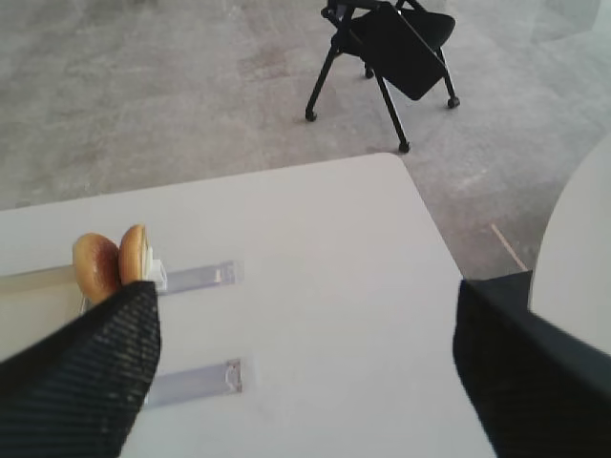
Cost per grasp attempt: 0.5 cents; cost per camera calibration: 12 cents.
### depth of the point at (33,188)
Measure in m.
2.0 meters

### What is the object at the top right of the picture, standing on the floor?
It is a black chair with casters on its legs.

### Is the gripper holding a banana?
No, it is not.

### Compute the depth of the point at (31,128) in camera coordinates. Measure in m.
2.4 meters

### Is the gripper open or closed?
The gripper is open.

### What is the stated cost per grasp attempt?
The stated cost per grasp attempt is 0.5 cents.

